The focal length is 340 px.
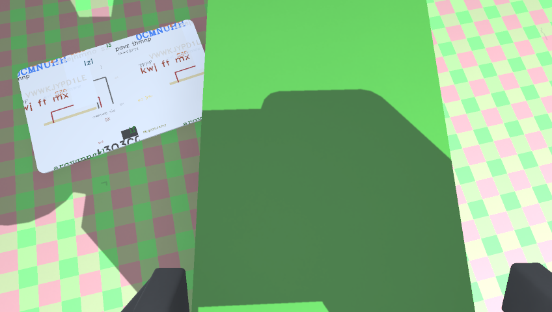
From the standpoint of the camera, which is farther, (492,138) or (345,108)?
(492,138)

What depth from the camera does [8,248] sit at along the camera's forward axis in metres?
0.140

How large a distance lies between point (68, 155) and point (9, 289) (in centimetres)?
5.7

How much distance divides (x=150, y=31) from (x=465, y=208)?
17.0 cm

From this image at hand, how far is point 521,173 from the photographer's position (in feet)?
0.511

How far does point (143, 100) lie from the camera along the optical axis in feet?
0.520

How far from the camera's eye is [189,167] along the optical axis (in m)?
0.151

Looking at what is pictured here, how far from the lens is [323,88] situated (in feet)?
0.288

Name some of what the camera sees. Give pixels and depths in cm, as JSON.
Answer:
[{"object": "card", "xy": [113, 95], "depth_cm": 15.9}, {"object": "block", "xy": [325, 162], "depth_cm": 8.2}]

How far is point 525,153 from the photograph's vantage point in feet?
0.520

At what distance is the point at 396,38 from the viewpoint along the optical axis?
0.093 metres

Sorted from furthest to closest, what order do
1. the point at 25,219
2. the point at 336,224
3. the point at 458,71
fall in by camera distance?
the point at 458,71, the point at 25,219, the point at 336,224

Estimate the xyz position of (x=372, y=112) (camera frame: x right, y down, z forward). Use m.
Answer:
(0.025, -0.011, 0.086)

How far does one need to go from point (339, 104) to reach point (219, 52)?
0.034 metres

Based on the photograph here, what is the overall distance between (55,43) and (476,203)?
0.212 metres

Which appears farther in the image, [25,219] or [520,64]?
[520,64]

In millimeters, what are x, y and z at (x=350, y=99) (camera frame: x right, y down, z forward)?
(19, -14, 87)

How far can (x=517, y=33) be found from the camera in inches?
6.95
